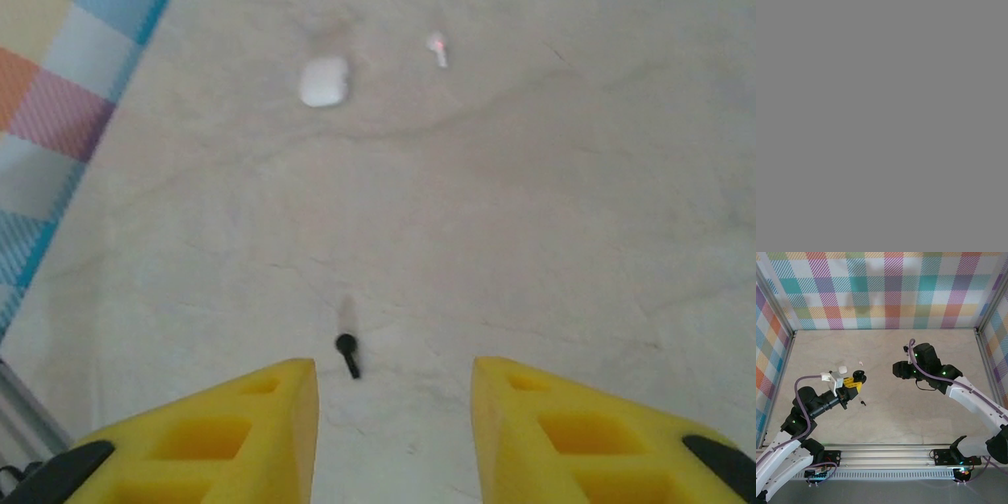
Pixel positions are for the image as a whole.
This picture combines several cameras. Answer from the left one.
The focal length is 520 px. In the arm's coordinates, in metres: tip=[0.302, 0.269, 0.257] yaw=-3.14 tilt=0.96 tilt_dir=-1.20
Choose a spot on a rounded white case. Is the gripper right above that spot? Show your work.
Rounded white case: at (322, 83)
Where the gripper would land: (589, 406)
Offset right in the picture ≈ -0.174 m
Offset up in the picture ≈ 0.257 m
Picture right, in the arm's axes = (cos(yaw), sin(yaw)) = (cos(-3.14), sin(-3.14)) = (-1.000, -0.002)
Picture up, in the arm's axes = (-sin(yaw), cos(yaw)) = (0.002, -1.000)
Move = offset right × picture right + offset up × picture up = -0.174 × (-1.000, -0.002) + 0.257 × (0.002, -1.000) = (0.175, -0.257) m
Target = tip + move = (0.302, 0.269) + (0.175, -0.257) = (0.477, 0.012) m
Distance to move = √(0.175² + (-0.257)²) = 0.311 m
Lined up (within 0.02 m)? 0.311 ≥ 0.02, so no
